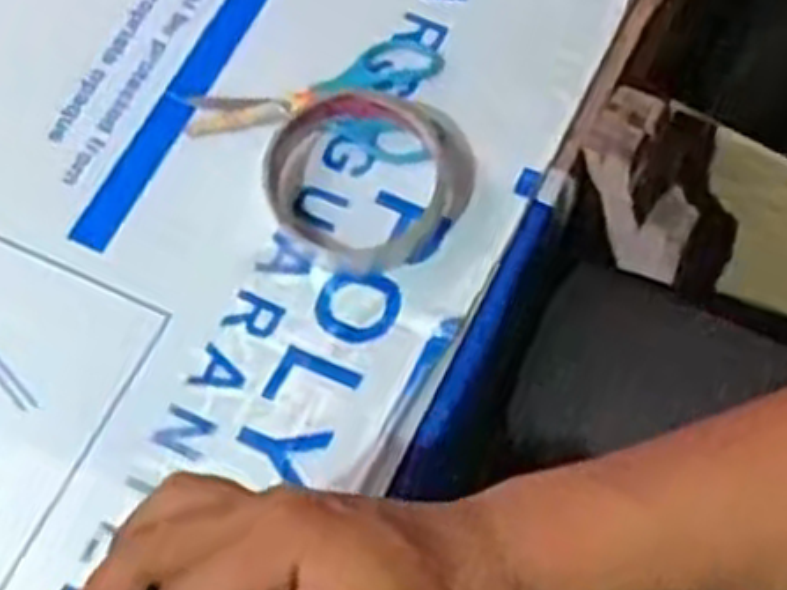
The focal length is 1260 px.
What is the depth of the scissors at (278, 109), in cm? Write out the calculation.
Edge pixels: (188, 118), (439, 58)
Physical size across the line of sight ≈ 12.5 cm
Apparent size = √((439 - 188)² + (118 - 58)²) = 258 px
Depth = focal length · physical size / apparent size = 1260 · 12.5 / 258 = 61.0 cm
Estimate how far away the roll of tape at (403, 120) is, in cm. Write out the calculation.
Edge pixels: (262, 183), (475, 183)
Physical size across the line of sight ≈ 10.0 cm
Apparent size = 475 - 262 = 213 px
Depth = focal length · physical size / apparent size = 1260 · 10.0 / 213 = 59.2 cm
